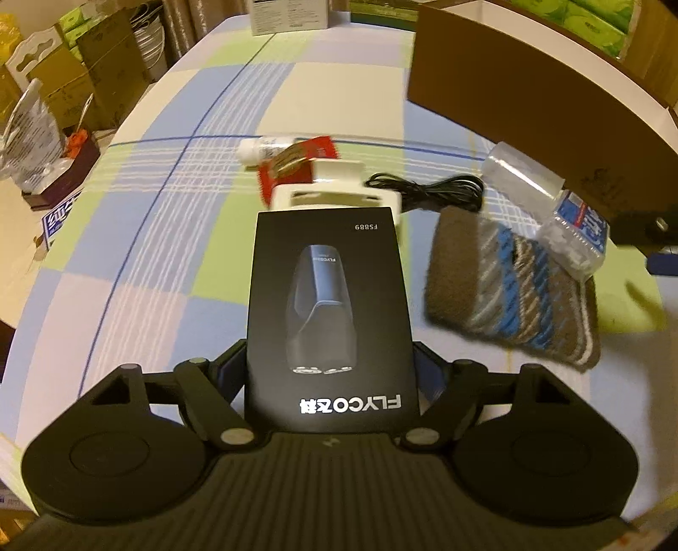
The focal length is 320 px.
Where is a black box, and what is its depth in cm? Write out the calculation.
Pixel: (328, 324)
Opposite edges: (248, 320), (409, 320)
Apparent size = 409 - 248 = 161 px
Real size ~ 6.9 cm
Distance from the camera = focal length * real size / apparent size = 320 * 6.9 / 161 = 13.7 cm
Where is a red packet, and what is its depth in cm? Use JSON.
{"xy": [290, 167], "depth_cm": 22.5}
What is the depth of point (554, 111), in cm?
20.5
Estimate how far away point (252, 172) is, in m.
0.261
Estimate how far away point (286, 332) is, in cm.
13.0
